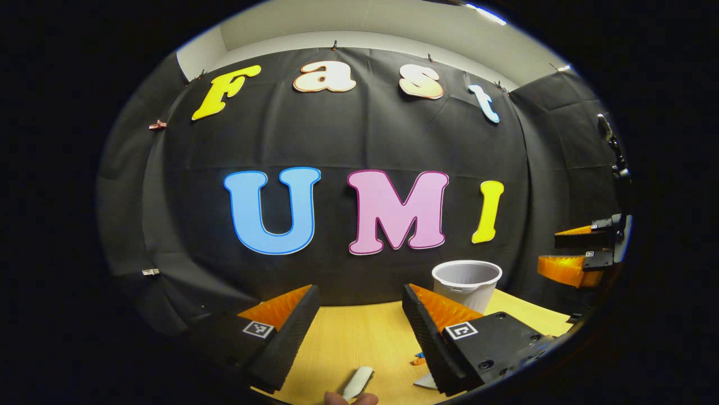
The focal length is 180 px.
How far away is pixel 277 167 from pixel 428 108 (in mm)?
602

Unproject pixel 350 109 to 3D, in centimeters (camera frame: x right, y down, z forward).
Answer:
(-2.6, -37.2, 53.1)

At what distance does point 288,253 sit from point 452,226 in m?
0.566

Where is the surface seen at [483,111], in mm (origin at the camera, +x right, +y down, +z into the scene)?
(590, -511, 580)

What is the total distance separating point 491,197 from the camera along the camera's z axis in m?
0.588

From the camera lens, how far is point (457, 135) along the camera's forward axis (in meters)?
0.564

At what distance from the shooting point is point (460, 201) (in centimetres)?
57.2

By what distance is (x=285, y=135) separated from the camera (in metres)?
0.511

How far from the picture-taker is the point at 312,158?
0.521m

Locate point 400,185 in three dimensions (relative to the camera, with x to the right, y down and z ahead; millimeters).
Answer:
(131, -72, 544)

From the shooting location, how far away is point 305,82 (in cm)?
52.0

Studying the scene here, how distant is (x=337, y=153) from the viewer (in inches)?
20.76

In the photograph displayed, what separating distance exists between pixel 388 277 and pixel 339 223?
27.3cm

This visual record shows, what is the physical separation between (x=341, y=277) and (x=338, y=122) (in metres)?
0.572

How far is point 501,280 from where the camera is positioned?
60.3 cm

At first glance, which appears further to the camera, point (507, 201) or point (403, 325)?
point (507, 201)

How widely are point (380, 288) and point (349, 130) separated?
24.09 inches

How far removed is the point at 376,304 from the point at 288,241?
0.428 m

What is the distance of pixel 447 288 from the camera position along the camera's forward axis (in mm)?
373
